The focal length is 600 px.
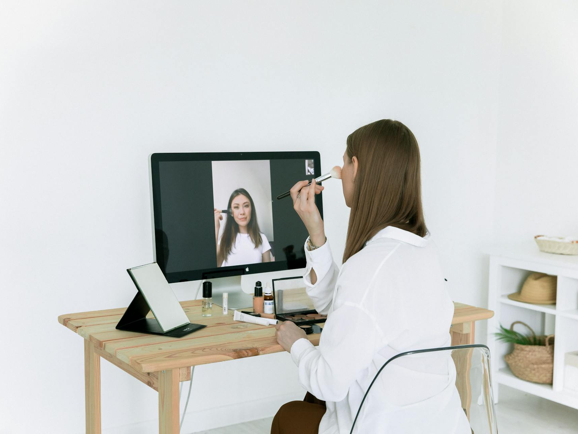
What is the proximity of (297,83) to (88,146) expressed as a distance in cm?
99

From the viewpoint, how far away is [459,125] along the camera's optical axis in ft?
10.8

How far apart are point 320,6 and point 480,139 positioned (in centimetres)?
123

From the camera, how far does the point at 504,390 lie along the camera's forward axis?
324 cm

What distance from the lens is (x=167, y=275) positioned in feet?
6.33

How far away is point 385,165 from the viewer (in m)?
1.41

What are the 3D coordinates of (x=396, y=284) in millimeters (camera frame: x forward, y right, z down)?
(1272, 228, 143)

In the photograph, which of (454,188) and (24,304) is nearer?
(24,304)

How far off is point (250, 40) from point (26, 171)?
1.09 m

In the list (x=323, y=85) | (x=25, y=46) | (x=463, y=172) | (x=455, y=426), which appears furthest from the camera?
(x=463, y=172)

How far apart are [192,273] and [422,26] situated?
191cm

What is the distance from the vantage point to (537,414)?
2.91 meters

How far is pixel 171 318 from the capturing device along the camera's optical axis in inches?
67.4

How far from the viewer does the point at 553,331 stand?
316 centimetres

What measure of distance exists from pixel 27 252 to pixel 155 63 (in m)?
0.88

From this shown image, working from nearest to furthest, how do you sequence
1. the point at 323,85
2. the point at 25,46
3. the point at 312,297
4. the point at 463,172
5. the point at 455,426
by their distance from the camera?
the point at 455,426
the point at 312,297
the point at 25,46
the point at 323,85
the point at 463,172

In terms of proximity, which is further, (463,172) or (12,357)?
(463,172)

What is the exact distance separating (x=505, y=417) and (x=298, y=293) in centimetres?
153

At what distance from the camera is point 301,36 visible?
2744mm

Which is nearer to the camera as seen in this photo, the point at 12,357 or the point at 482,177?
the point at 12,357

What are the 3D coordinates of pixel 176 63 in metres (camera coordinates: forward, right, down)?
(2.43, -0.46, -0.63)

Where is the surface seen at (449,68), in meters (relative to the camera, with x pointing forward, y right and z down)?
(3.23, 0.86, -0.79)

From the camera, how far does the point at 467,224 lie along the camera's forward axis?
3372 millimetres
